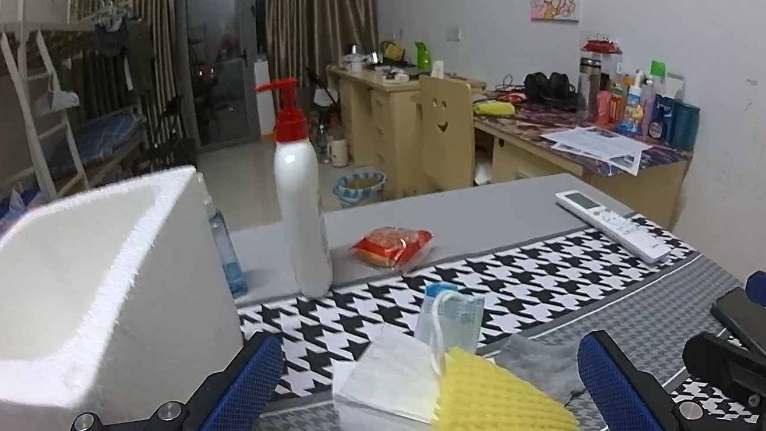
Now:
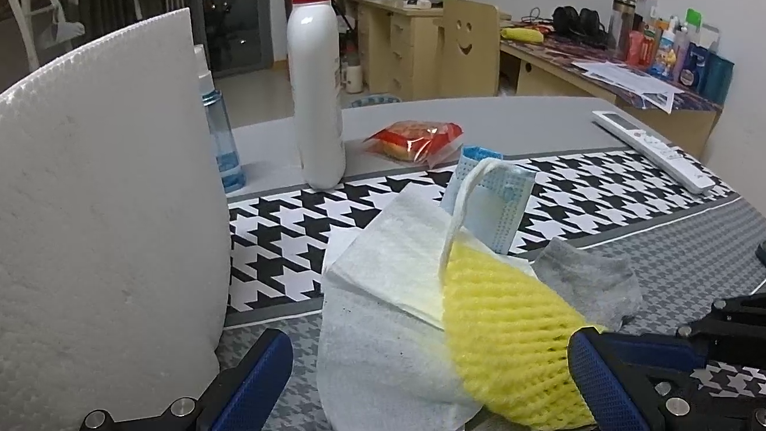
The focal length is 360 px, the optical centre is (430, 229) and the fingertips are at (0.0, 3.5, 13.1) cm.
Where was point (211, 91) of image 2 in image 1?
[214, 214]
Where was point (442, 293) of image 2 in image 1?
[425, 398]
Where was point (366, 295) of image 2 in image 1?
[368, 407]
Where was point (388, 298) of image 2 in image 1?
[385, 407]
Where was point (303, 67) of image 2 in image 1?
[290, 203]
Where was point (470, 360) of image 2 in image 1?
out of view
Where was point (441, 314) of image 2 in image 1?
[425, 412]
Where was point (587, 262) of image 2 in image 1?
[540, 352]
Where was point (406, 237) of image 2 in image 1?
[393, 360]
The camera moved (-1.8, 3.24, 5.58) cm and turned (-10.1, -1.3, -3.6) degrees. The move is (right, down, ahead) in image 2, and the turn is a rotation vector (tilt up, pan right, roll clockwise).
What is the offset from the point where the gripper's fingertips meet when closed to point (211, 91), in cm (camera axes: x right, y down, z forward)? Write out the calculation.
Match in image 1: (214, 214)
Lens distortion: too large to triangulate
Depth by eye ≈ 23.1 cm
Right of the camera ≈ -17.4 cm
Down from the camera ≈ -11.0 cm
From the fingertips = (right, down, depth) - fingertips = (-17.4, -11.0, 23.1) - (0.0, 3.5, 13.1) = (-17.4, -14.5, 10.0) cm
Between the fingers? no
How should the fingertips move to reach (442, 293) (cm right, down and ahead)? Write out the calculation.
Match in image 1: (425, 398)
Lens distortion: too large to triangulate
Depth by eye ≈ 13.4 cm
Right of the camera = (x - centre x) × depth / focal length = (442 - 430) × 13.4 / 360 = 0.4 cm
Down from the camera = (y - centre y) × depth / focal length = (293 - 229) × 13.4 / 360 = 2.4 cm
From the fingertips = (right, down, depth) - fingertips = (0.4, 2.4, 13.4) - (0.0, 3.5, 13.1) = (0.4, -1.1, 0.3) cm
Between the fingers? maybe
